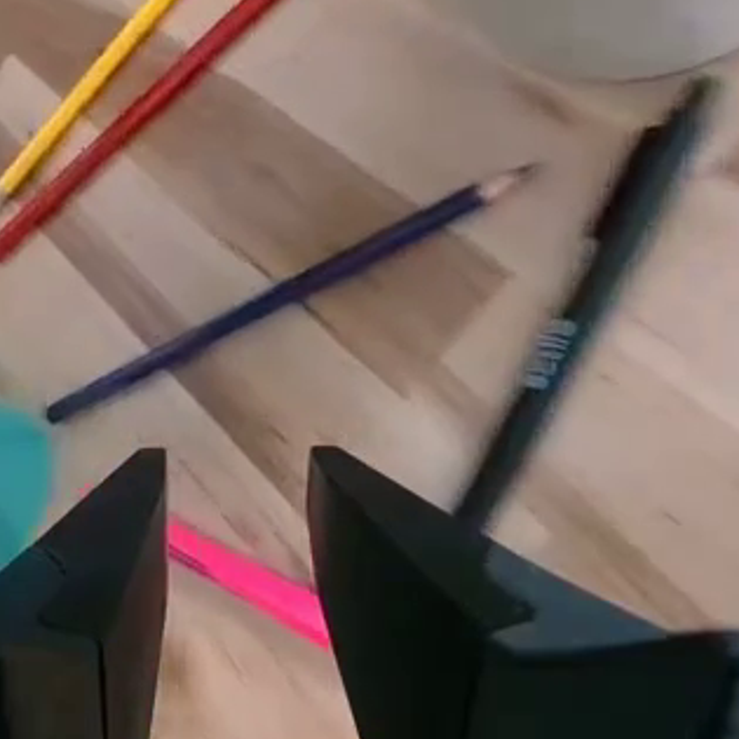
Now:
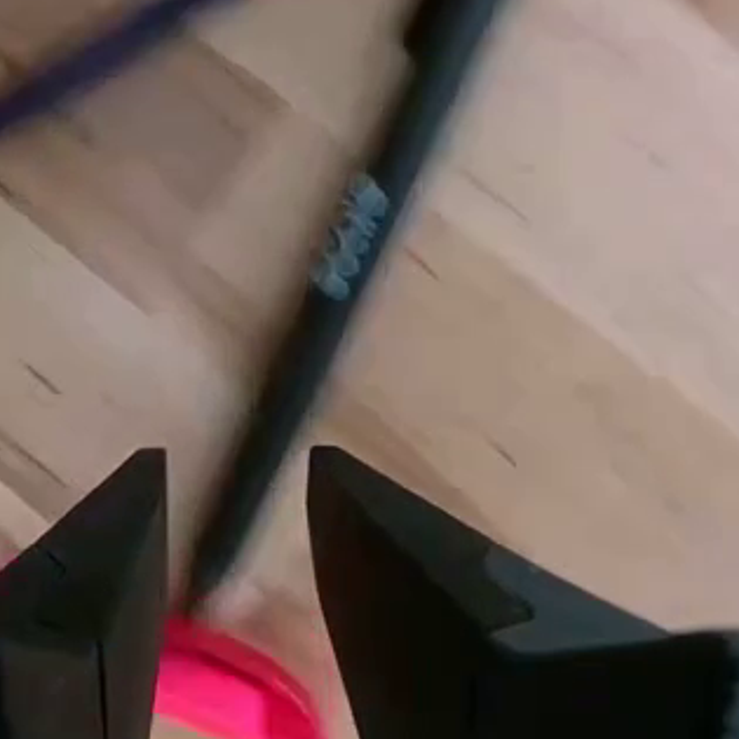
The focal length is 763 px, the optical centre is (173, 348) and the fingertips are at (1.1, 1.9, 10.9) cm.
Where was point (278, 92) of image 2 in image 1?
[505, 266]
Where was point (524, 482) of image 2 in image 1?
[685, 538]
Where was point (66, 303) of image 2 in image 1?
[356, 394]
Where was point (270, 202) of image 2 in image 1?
[499, 336]
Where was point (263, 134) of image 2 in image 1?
[496, 291]
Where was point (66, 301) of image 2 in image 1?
[356, 393]
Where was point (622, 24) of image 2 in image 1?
out of view
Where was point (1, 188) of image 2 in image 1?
[319, 320]
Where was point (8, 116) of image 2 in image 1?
[327, 276]
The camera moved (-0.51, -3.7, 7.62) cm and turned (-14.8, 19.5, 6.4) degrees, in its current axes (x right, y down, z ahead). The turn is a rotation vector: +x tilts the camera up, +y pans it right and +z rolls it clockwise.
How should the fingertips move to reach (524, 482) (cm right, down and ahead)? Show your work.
In image 1: (685, 538)
Lens distortion: small
With the camera's turn undone = (685, 538) rotated by (14.8, -19.5, -6.4) degrees = (366, 288)
Shift in y = 288 - 482 = -194 px
Pixels from centre = 288 - 348 = -60 px
Depth = (focal length * move down - pixels from centre * move ahead) / shift = (763 * (-3.7) - (-60) * 7.62) / (-194) = (-2823.1 - (-457.2)) / (-194) = -2365.9 / (-194) = 12.2 cm
Right of the camera = (x - centre x) * depth / focal length = (524 - 173) * 12.2 / 763 = 5.6 cm
Down from the camera = (y - centre y) * depth / focal length = (482 - 348) * 12.2 / 763 = 2.1 cm
From the fingertips = (right, down, depth) - fingertips = (5.6, 2.1, 12.2) - (1.1, 1.9, 10.9) = (4.5, 0.2, 1.3) cm
Between the fingers? maybe
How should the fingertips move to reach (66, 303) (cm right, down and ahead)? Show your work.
In image 1: (356, 394)
Lens distortion: small
With the camera's turn undone = (356, 394) rotated by (14.8, -19.5, -6.4) degrees = (85, 188)
Shift in y = 188 - 303 = -115 px
Pixels from centre = 188 - 348 = -160 px
Depth = (focal length * move down - pixels from centre * move ahead) / shift = (763 * (-3.7) - (-160) * 7.62) / (-115) = (-2823.1 - (-1219.2)) / (-115) = -1603.9 / (-115) = 13.9 cm
Right of the camera = (x - centre x) * depth / focal length = (66 - 173) * 13.9 / 763 = -1.9 cm
Down from the camera = (y - centre y) * depth / focal length = (303 - 348) * 13.9 / 763 = -0.8 cm
From the fingertips = (right, down, depth) - fingertips = (-1.9, -0.8, 13.9) - (1.1, 1.9, 10.9) = (-3.0, -2.7, 3.0) cm
Between the fingers? no
